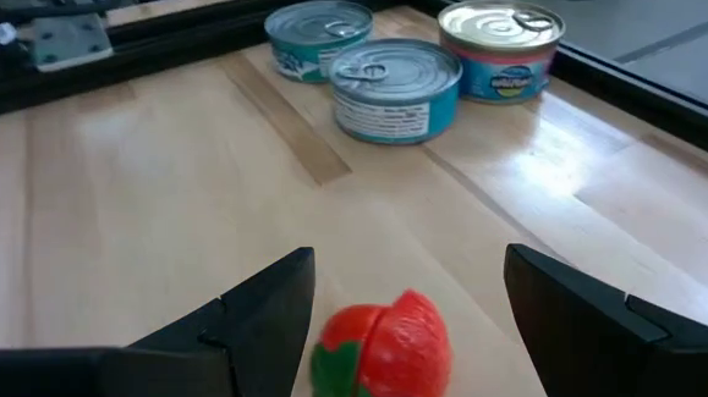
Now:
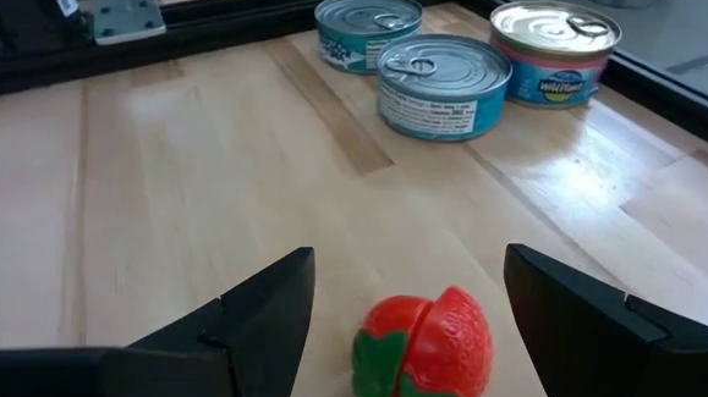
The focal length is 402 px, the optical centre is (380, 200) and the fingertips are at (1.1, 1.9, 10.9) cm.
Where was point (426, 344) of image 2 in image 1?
[380, 353]
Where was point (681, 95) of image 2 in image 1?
[627, 83]
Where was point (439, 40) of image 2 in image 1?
[391, 45]
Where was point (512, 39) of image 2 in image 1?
[461, 39]
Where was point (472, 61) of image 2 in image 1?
[423, 63]
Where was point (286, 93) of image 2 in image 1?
[241, 108]
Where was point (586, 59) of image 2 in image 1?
[533, 53]
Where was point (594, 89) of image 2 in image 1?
[545, 82]
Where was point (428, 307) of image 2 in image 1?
[381, 314]
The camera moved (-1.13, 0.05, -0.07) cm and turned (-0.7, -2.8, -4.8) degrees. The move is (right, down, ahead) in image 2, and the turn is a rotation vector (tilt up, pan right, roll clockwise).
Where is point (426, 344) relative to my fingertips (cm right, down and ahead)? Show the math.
Match in image 1: (380, 353)
Lens distortion: small
Corrected for the turn = (380, 353) rotated by (0.7, 2.8, 4.8) degrees = (387, 348)
Shift in x = 387 − 426 = -39 px
Pixels from centre = 387 − 380 = 7 px
Depth = (focal length × move right − pixels from centre × move ahead) ÷ shift = (402 × (-1.13) − 7 × (-0.07)) ÷ (-39) = (-454.26 − (-0.49)) ÷ (-39) = -453.77 ÷ (-39) = 11.6 cm
Right of the camera = (x − centre x) × depth ÷ focal length = (426 − 380) × 11.6 ÷ 402 = 1.3 cm
Down from the camera = (y − centre y) × depth ÷ focal length = (344 − 200) × 11.6 ÷ 402 = 4.2 cm
From the fingertips = (right, down, depth) − fingertips = (1.3, 4.2, 11.6) − (1.1, 1.9, 10.9) = (0.2, 2.3, 0.7) cm
If I closed now, would that point be between the fingertips? no
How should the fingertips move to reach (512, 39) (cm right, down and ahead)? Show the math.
Match in image 1: (461, 39)
Lens distortion: small, but the point shifts too little to triangulate reliably
Estimated depth ≈ 25.4 cm
Right of the camera ≈ 8.5 cm
Down from the camera ≈ -10.3 cm
From the fingertips = (right, down, depth) − fingertips = (8.5, -10.3, 25.4) − (1.1, 1.9, 10.9) = (7.4, -12.2, 14.5) cm
If I closed now, would that point be between the fingertips? no
